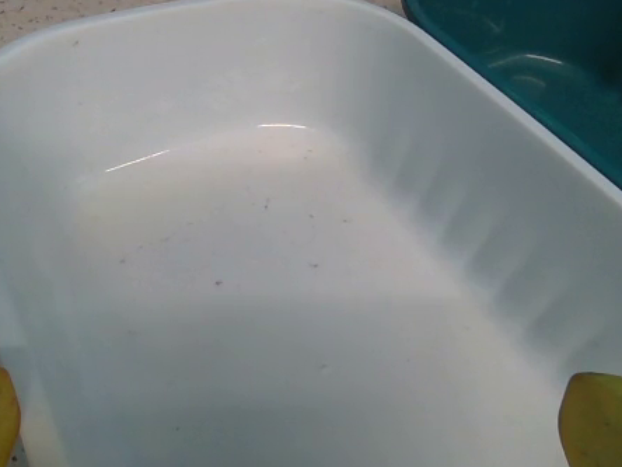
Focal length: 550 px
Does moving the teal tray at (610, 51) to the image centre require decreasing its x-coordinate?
yes
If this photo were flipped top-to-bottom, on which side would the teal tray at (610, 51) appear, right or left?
right
